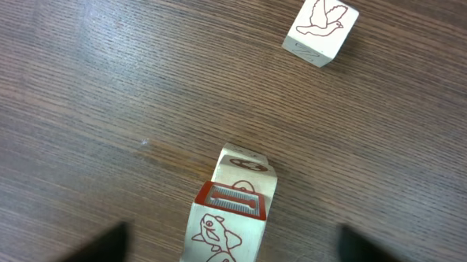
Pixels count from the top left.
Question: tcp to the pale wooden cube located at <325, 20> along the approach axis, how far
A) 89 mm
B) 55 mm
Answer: A)

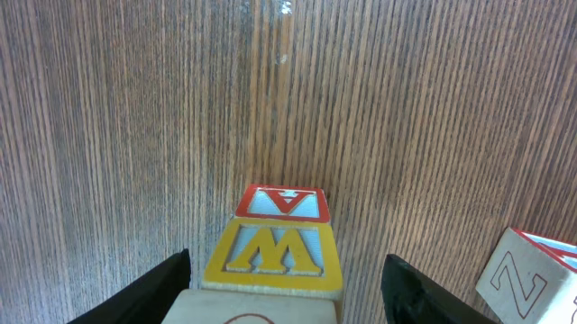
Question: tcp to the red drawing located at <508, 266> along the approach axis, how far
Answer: 12 mm.

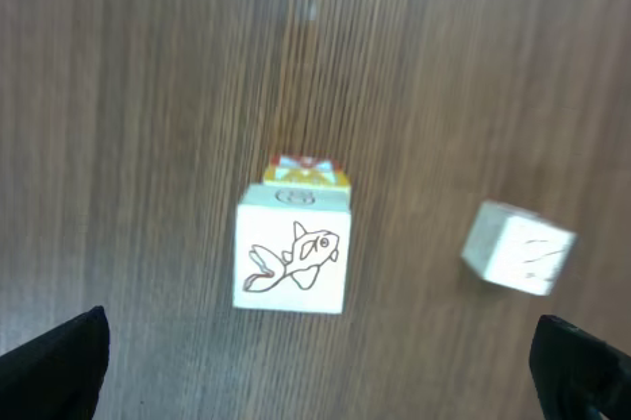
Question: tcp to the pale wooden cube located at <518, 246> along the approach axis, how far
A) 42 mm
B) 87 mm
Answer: B)

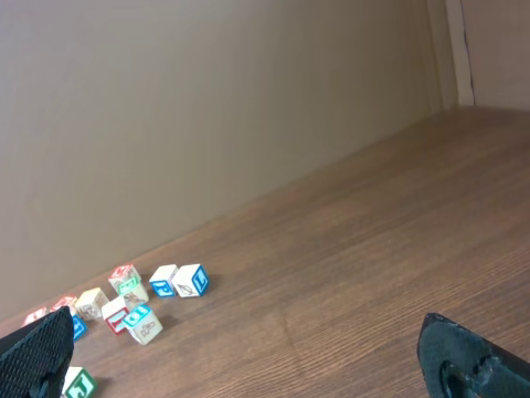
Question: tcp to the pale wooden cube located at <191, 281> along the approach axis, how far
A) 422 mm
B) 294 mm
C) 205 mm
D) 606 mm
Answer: B)

